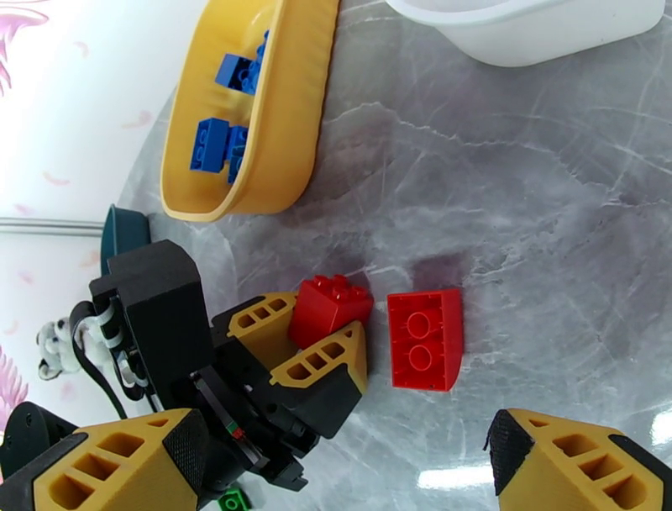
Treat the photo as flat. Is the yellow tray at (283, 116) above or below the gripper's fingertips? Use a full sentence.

In the photo, the yellow tray at (283, 116) is above the gripper's fingertips.

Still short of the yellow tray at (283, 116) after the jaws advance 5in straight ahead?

Yes.

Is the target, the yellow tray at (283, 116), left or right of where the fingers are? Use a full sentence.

To line up with the yellow tray at (283, 116), the gripper must shift left.

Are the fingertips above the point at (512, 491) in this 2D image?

Yes.

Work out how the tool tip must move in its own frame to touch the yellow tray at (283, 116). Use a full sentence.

In the end effector's own frame, reaching the yellow tray at (283, 116) takes a move of 1.5in to the left, 2.7in up and 6.4in forward.

